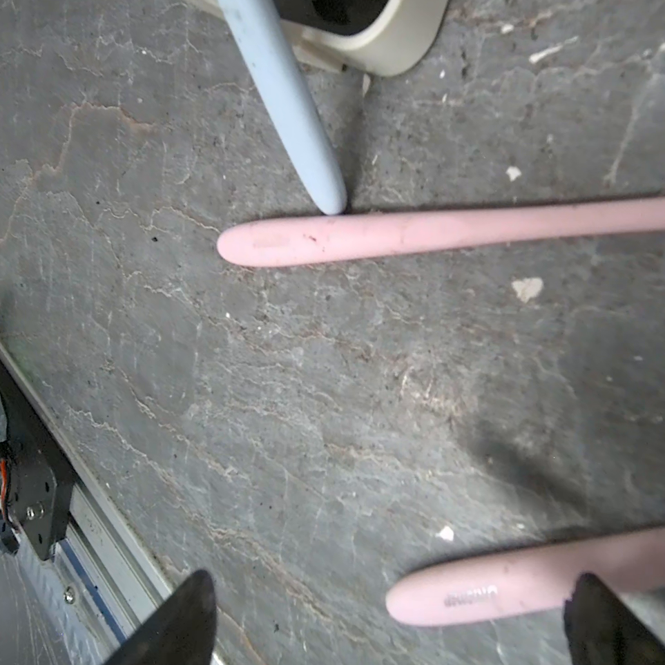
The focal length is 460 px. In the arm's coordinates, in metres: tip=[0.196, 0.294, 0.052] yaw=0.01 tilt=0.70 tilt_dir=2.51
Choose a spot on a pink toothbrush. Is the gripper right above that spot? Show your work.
Pink toothbrush: pixel (523, 581)
Where the gripper would land: (486, 512)
Gap right in the image: about 0.013 m
Gap up in the image: about -0.012 m
Image right, in the arm's axes = (cos(yaw), sin(yaw)) = (cos(0.01), sin(0.01)) = (1.000, 0.010)
Image up, in the arm's axes = (-sin(yaw), cos(yaw)) = (-0.010, 1.000)
Move = gap right * image right + gap up * image up = 0.013 * (1.000, 0.010) + (-0.012) * (-0.010, 1.000) = (0.013, -0.012) m
Target = tip + move = (0.196, 0.294) + (0.013, -0.012) = (0.209, 0.282) m
Length of the move = sqrt(0.013^2 + (-0.012)^2) = 0.018 m
Lined up (within 0.02 m)? 0.018 < 0.02, so yes
